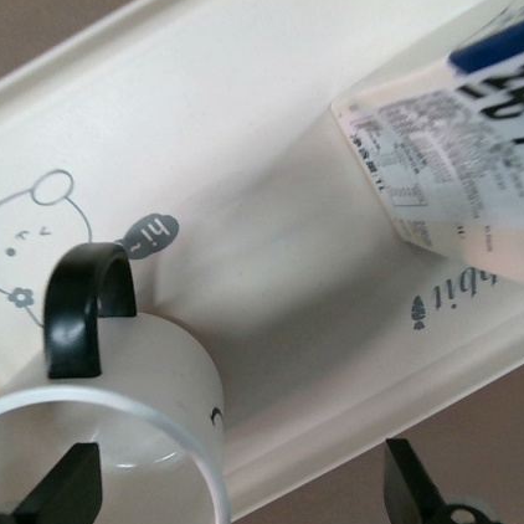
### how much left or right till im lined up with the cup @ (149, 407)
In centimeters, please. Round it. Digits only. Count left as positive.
+3

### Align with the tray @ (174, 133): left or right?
left

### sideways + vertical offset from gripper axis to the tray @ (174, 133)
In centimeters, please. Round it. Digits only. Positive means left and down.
+3, -12

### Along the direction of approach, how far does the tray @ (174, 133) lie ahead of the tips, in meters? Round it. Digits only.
0.05

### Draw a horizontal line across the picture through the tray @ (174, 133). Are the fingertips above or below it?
below

